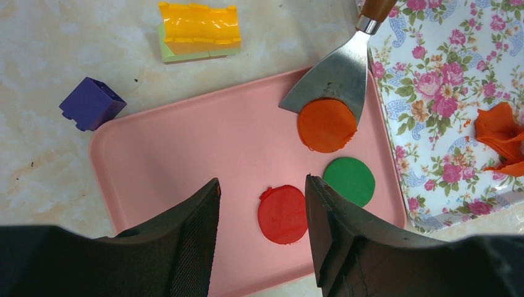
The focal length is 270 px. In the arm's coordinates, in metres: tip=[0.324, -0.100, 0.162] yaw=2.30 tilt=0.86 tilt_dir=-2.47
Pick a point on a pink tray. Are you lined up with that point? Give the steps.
Pink tray: pixel (222, 135)
Going straight down, the gripper lands at: (256, 164)
Offset right in the image ≈ -0.036 m
Offset up in the image ≈ 0.031 m
Image right, in the arm's axes = (cos(yaw), sin(yaw)) = (cos(2.30), sin(2.30)) = (-0.666, 0.746)
Image up, in the arm's axes = (-sin(yaw), cos(yaw)) = (-0.746, -0.666)
Move = offset right * image right + offset up * image up = -0.036 * (-0.666, 0.746) + 0.031 * (-0.746, -0.666) = (0.001, -0.048) m
Goal = tip + move = (0.324, -0.100) + (0.001, -0.048) = (0.325, -0.148) m
Length of the move = sqrt(0.001^2 + (-0.048)^2) = 0.048 m
Lined up (within 0.02 m)? 0.048 >= 0.02, so no
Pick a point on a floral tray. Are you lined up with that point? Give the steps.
Floral tray: pixel (446, 49)
Going straight down, the gripper lands at: (256, 164)
Offset right in the image ≈ 0.217 m
Offset up in the image ≈ 0.132 m
Image right, in the arm's axes = (cos(yaw), sin(yaw)) = (cos(2.30), sin(2.30)) = (-0.666, 0.746)
Image up, in the arm's axes = (-sin(yaw), cos(yaw)) = (-0.746, -0.666)
Move = offset right * image right + offset up * image up = 0.217 * (-0.666, 0.746) + 0.132 * (-0.746, -0.666) = (-0.243, 0.074) m
Goal = tip + move = (0.324, -0.100) + (-0.243, 0.074) = (0.081, -0.026) m
Length of the move = sqrt((-0.243)^2 + 0.074^2) = 0.254 m
Lined up (within 0.02 m)? 0.254 >= 0.02, so no
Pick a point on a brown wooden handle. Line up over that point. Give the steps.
Brown wooden handle: pixel (372, 12)
Going straight down, the gripper lands at: (256, 164)
Offset right in the image ≈ 0.089 m
Offset up in the image ≈ 0.128 m
Image right, in the arm's axes = (cos(yaw), sin(yaw)) = (cos(2.30), sin(2.30)) = (-0.666, 0.746)
Image up, in the arm's axes = (-sin(yaw), cos(yaw)) = (-0.746, -0.666)
Move = offset right * image right + offset up * image up = 0.089 * (-0.666, 0.746) + 0.128 * (-0.746, -0.666) = (-0.155, -0.019) m
Goal = tip + move = (0.324, -0.100) + (-0.155, -0.019) = (0.169, -0.119) m
Length of the move = sqrt((-0.155)^2 + (-0.019)^2) = 0.156 m
Lined up already (within 0.02 m)? 0.156 >= 0.02, so no
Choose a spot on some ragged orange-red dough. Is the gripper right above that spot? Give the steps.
Ragged orange-red dough: pixel (326, 124)
Going straight down, the gripper lands at: (256, 164)
Offset right in the image ≈ 0.075 m
Offset up in the image ≈ 0.045 m
Image right, in the arm's axes = (cos(yaw), sin(yaw)) = (cos(2.30), sin(2.30)) = (-0.666, 0.746)
Image up, in the arm's axes = (-sin(yaw), cos(yaw)) = (-0.746, -0.666)
Move = offset right * image right + offset up * image up = 0.075 * (-0.666, 0.746) + 0.045 * (-0.746, -0.666) = (-0.084, 0.026) m
Goal = tip + move = (0.324, -0.100) + (-0.084, 0.026) = (0.240, -0.074) m
Length of the move = sqrt((-0.084)^2 + 0.026^2) = 0.088 m
Lined up (within 0.02 m)? 0.088 >= 0.02, so no
